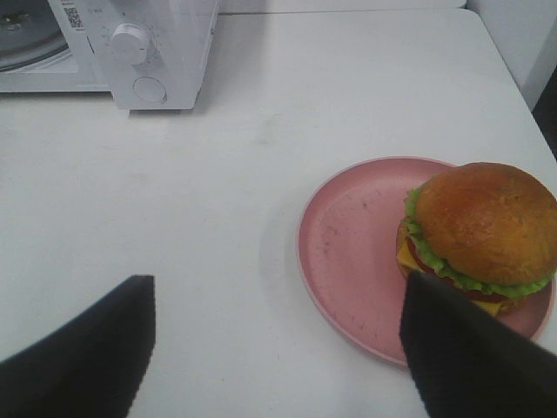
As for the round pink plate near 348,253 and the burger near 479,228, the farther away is the round pink plate.
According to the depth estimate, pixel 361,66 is 595 millimetres from the camera.
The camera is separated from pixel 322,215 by 419 millimetres.
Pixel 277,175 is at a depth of 472 millimetres.
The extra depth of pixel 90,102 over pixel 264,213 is 126 millimetres.
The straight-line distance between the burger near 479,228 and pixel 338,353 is 145 millimetres.
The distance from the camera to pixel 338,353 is 348 millimetres.
